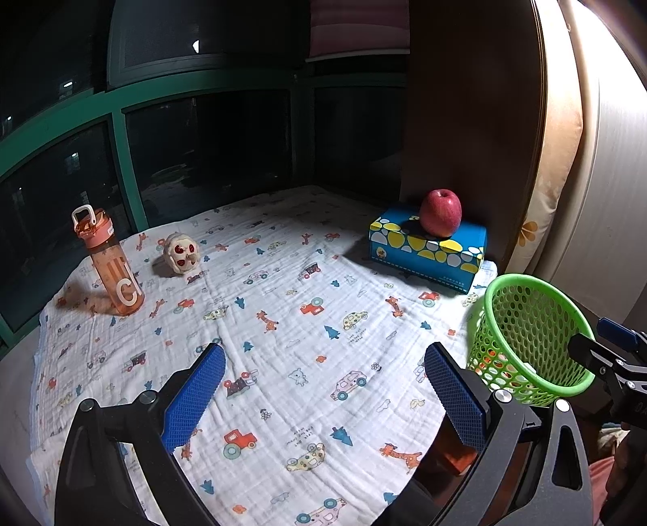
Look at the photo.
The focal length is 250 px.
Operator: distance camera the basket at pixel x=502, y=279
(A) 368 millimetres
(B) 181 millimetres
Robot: A
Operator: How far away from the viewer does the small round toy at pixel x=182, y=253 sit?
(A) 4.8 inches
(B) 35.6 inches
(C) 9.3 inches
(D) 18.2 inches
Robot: D
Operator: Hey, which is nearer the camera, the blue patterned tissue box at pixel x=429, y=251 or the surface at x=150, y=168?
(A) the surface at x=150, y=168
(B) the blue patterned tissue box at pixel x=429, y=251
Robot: B
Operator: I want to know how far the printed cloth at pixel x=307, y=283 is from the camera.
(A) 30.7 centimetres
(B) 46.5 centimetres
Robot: B
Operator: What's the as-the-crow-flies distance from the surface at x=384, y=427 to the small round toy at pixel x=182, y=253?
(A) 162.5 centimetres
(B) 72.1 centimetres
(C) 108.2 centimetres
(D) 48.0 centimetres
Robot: D
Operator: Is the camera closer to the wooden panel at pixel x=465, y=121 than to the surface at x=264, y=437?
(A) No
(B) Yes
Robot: A
